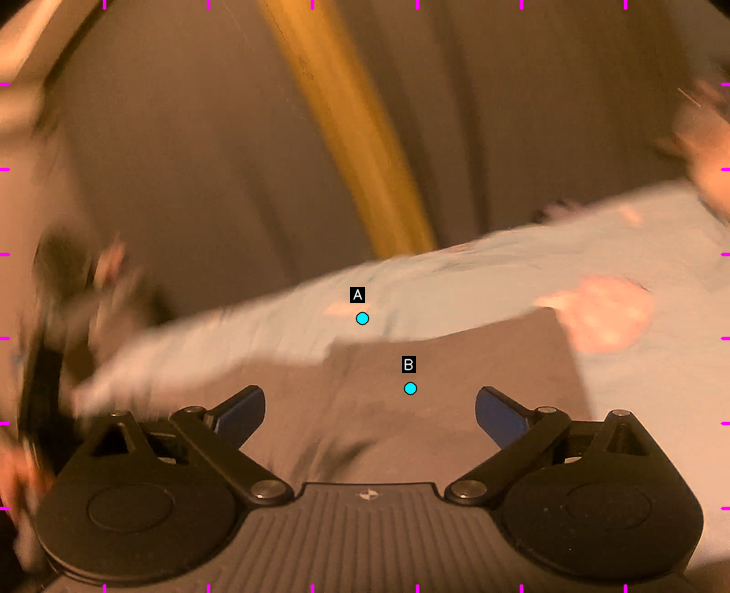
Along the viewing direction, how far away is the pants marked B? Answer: 31.8 cm.
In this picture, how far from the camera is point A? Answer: 53.6 cm.
